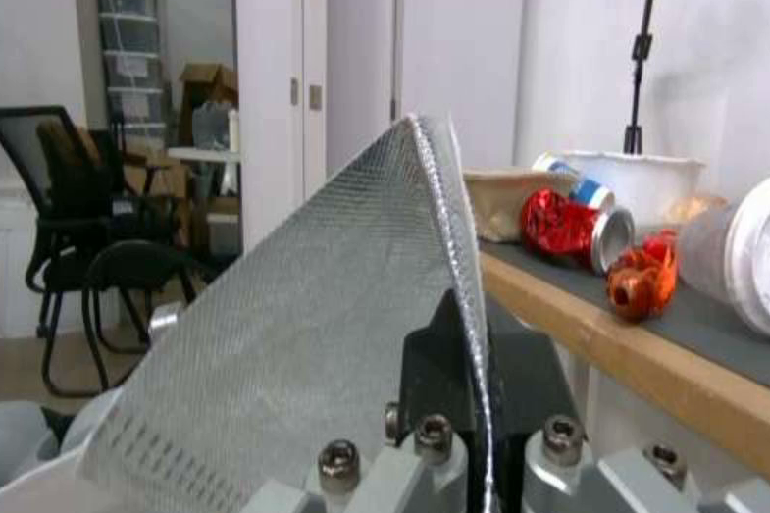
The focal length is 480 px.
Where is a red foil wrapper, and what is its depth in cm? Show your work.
Position in the image: (556, 227)
Opposite edges: (552, 256), (571, 202)
Apparent size = sqrt((571 - 552)**2 + (256 - 202)**2) = 57 px
Physical size ~ 6.5 cm
Distance = focal length * physical size / apparent size = 480 * 6.5 / 57 = 54.7 cm
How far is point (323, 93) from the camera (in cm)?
111.7
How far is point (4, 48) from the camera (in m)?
2.382
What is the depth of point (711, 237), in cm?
37.7
